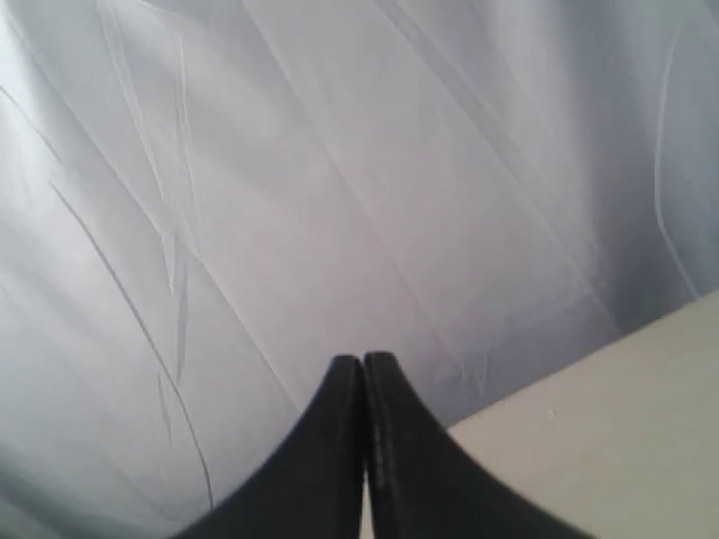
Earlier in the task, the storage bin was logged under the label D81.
Checking: how far is the spot at (x=431, y=519) from the table located at (x=629, y=427)? Use a full sentence.
Answer:
The spot at (x=431, y=519) and the table located at (x=629, y=427) are 54.4 cm apart.
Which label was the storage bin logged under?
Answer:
The storage bin was logged under the label D81.
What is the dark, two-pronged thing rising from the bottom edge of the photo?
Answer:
The gripper's fingers
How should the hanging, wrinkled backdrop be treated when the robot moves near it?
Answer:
Move slowly and keep clear of it so the loose material doesn't get snagged or pulled.
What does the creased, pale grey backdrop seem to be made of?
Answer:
Fabric or thin plastic sheeting
